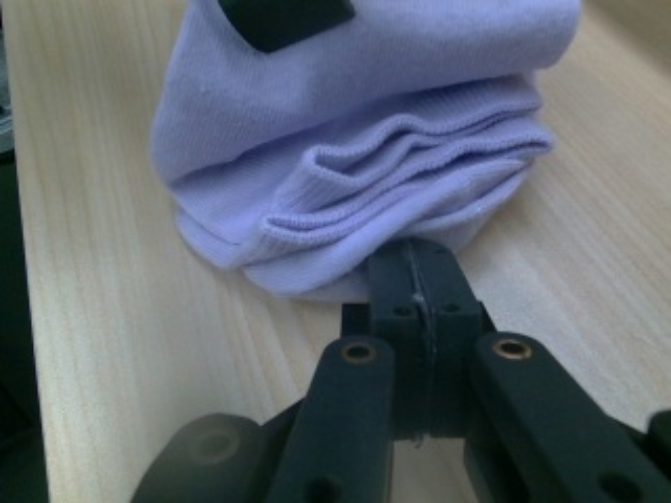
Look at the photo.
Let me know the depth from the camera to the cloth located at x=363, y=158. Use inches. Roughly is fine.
approximately 4 in
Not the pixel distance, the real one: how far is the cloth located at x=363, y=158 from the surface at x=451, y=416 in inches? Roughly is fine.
approximately 2 in
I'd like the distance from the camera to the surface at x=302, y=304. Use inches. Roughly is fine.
approximately 5 in
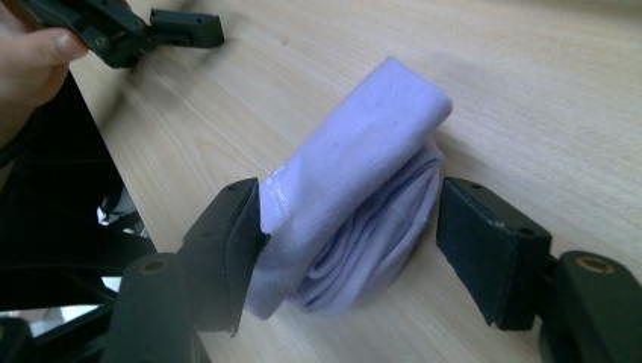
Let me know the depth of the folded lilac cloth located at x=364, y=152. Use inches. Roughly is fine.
approximately 4 in
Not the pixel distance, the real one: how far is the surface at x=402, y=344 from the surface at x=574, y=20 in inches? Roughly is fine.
approximately 5 in
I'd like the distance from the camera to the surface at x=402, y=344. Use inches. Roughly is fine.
approximately 4 in
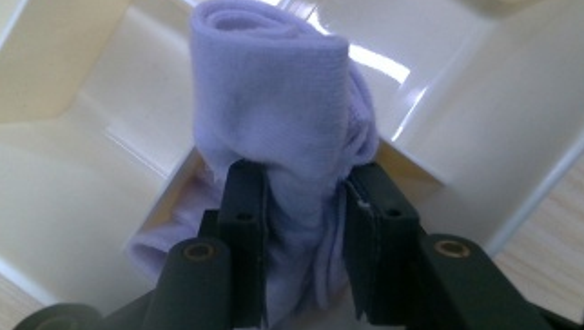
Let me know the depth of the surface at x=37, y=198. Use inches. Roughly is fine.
approximately 4 in
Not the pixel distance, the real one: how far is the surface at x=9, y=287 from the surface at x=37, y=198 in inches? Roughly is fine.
approximately 4 in
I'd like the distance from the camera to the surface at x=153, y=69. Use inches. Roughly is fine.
approximately 6 in
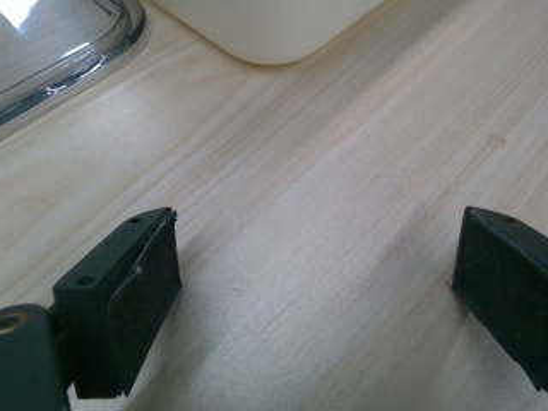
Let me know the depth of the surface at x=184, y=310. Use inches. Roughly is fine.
approximately 4 in
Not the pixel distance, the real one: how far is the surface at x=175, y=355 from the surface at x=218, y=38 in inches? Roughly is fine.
approximately 5 in
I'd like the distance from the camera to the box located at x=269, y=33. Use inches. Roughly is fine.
approximately 5 in
